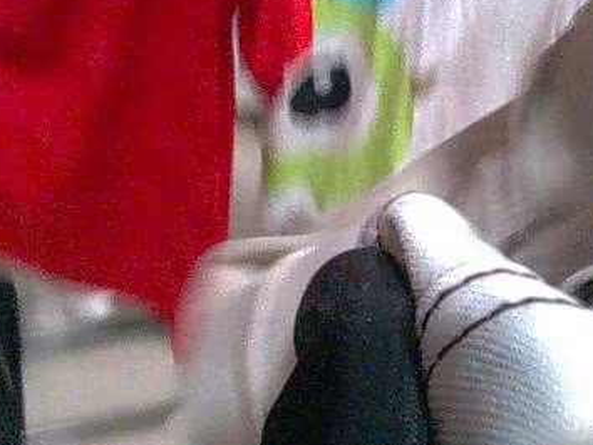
Does the point at [449, 419] sit beyond the 100 millimeters mark from the camera? (yes/no) no
The point at [399, 57] closer than 400 millimeters to the lens? (yes/no) no
Any idea how far the point at [262, 365] is from the point at [104, 15]? From the point at [262, 365] to the point at [104, 15] it is 469 millimeters.
What distance separates the point at [399, 57] from the point at [72, 57]? A string stretched from the point at [399, 57] to the point at [72, 57] would measure 318 millimeters.
